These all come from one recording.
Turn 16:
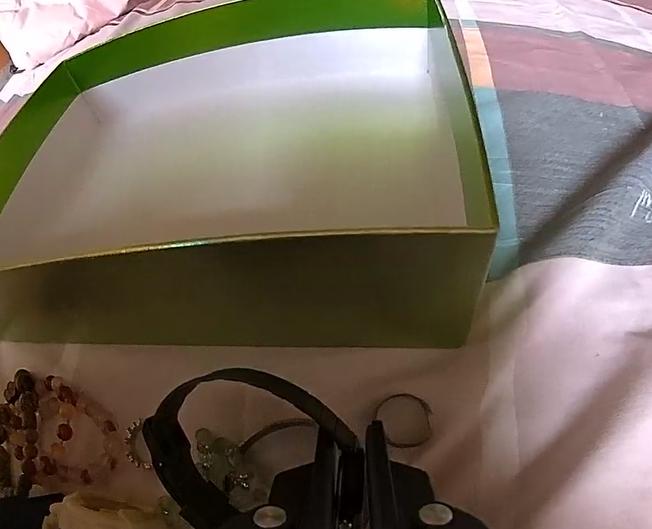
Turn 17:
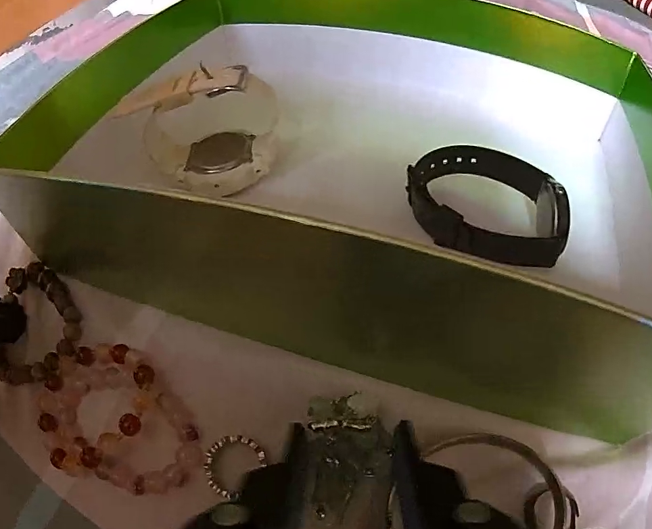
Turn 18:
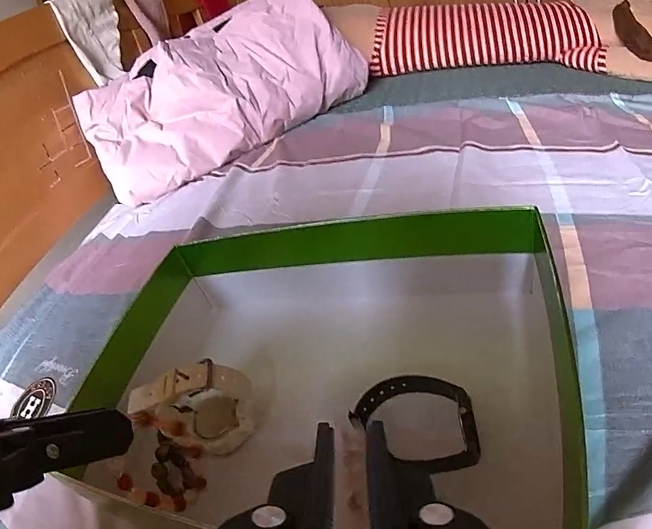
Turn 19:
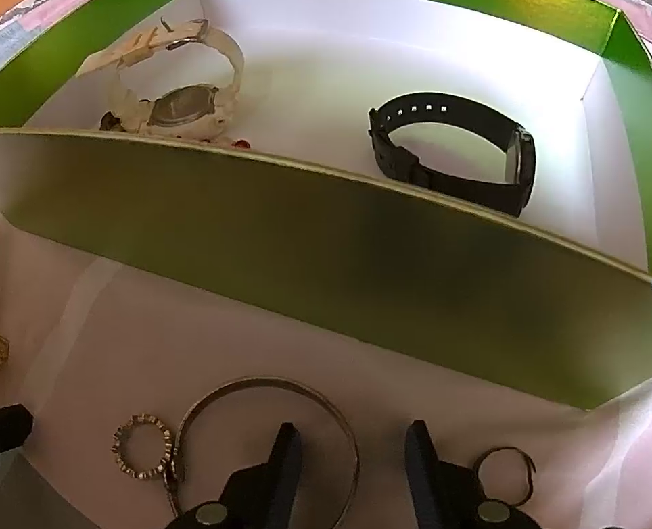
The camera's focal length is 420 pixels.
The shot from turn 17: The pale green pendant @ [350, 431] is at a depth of 0.124 m.
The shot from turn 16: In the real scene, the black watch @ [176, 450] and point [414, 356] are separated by 0.094 m, point to point.
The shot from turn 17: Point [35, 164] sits 0.158 m from the camera.
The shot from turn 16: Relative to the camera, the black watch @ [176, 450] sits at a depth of 0.107 m.
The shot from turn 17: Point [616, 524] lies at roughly 0.097 m from the camera.
